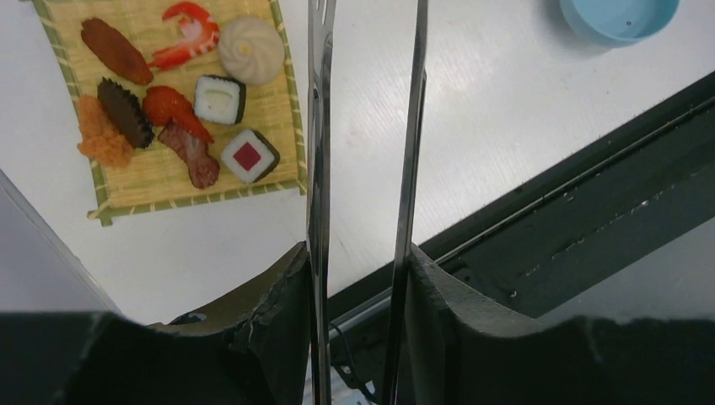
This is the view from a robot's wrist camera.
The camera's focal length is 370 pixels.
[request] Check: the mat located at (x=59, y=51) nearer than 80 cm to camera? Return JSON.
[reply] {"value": true}
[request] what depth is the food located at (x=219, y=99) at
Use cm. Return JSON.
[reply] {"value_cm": 33.6}
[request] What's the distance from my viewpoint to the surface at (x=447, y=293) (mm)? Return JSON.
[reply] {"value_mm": 91}
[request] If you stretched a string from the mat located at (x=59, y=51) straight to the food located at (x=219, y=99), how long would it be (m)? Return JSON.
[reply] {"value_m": 0.149}
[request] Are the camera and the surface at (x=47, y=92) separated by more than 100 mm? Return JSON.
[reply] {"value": true}
